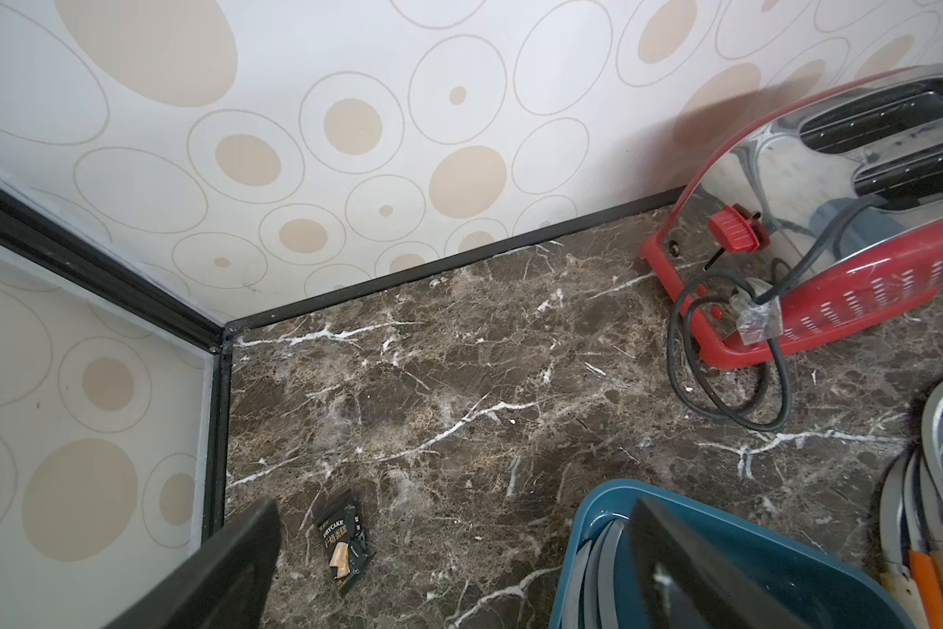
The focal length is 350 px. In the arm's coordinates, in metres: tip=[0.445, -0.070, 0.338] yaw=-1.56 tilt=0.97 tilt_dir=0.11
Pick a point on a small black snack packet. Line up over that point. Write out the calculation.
Small black snack packet: at (345, 543)
Going straight down, the gripper lands at: (498, 519)
Offset right in the picture: about -0.158 m
Offset up in the picture: about -0.020 m
Picture right, in the arm's axes = (cos(yaw), sin(yaw)) = (cos(-1.56), sin(-1.56)) = (0.011, -1.000)
Picture up, in the arm's axes = (-sin(yaw), cos(yaw)) = (1.000, 0.011)
Move = offset right * picture right + offset up * picture up = -0.158 * (0.011, -1.000) + (-0.020) * (1.000, 0.011) = (-0.022, 0.158) m
New position = tip + move = (0.445, -0.070) + (-0.022, 0.158) = (0.423, 0.088) m
Distance to move = sqrt((-0.022)^2 + 0.158^2) = 0.160 m
Lined up before the move (within 0.02 m)? 0.160 >= 0.02, so no
